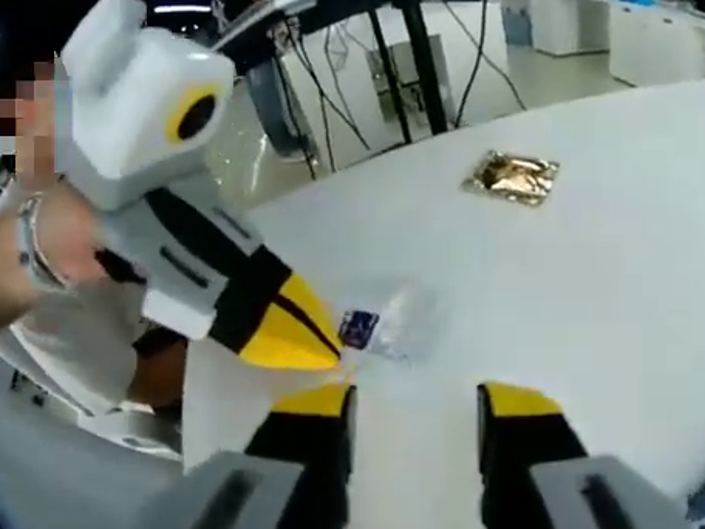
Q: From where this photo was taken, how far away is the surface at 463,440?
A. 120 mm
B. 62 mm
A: A. 120 mm
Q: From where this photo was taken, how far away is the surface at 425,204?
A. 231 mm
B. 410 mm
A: A. 231 mm
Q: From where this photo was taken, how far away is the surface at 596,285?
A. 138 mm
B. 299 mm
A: A. 138 mm
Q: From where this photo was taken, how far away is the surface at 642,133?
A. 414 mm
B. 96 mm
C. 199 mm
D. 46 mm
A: C. 199 mm
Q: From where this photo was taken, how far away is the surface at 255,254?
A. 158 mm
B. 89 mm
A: A. 158 mm
